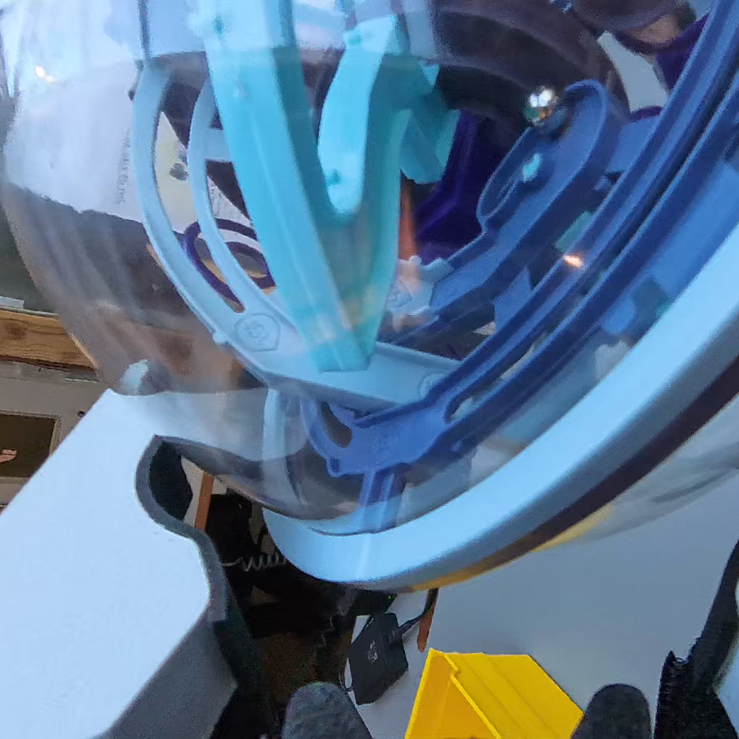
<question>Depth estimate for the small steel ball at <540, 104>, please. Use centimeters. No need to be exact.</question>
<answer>7 cm.</answer>
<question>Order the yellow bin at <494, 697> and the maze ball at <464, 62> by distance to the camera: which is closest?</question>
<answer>The maze ball.</answer>
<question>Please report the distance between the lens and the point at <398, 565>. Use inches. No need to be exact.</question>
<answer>3 in.</answer>
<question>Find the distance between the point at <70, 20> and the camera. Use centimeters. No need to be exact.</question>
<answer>8 cm.</answer>
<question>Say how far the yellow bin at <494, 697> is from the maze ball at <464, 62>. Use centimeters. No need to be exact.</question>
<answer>47 cm.</answer>
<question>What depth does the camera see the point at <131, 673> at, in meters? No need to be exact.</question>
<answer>0.07 m.</answer>
